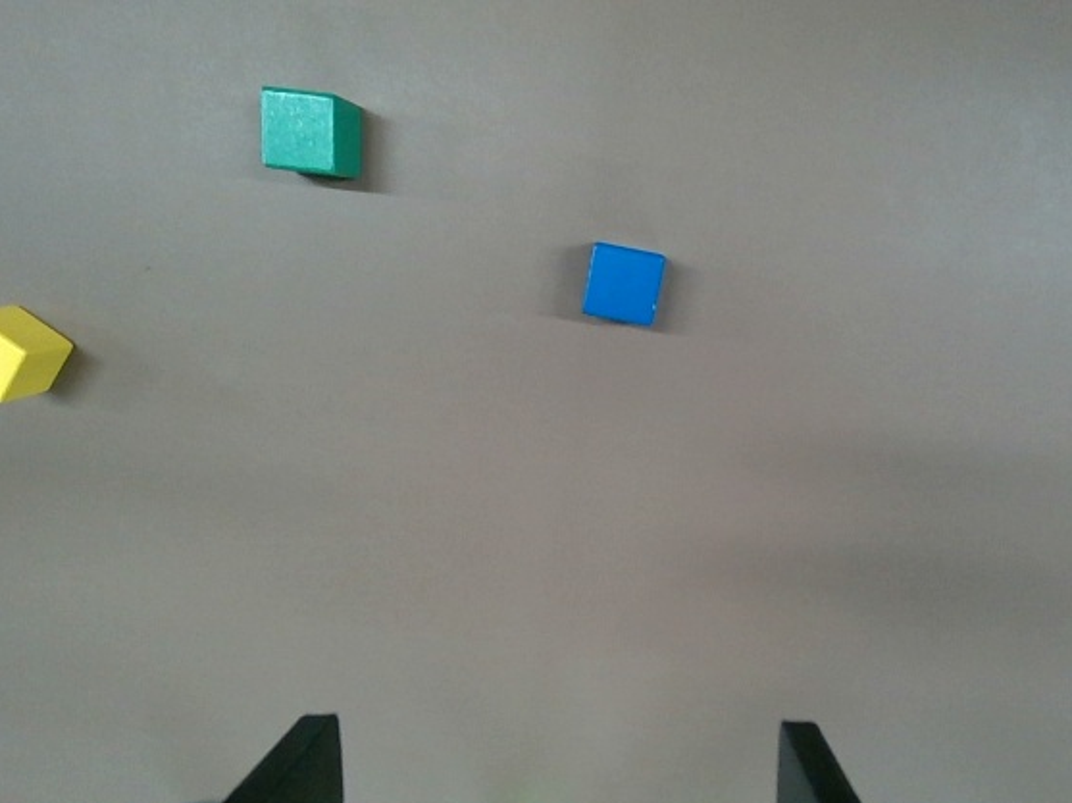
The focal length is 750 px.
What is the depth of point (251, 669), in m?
0.669
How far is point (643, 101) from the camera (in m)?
0.526
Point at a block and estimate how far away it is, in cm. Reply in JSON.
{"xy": [310, 129], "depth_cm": 48.7}
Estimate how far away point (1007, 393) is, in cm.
58.5
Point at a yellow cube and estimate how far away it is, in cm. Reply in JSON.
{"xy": [31, 351], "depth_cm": 54.0}
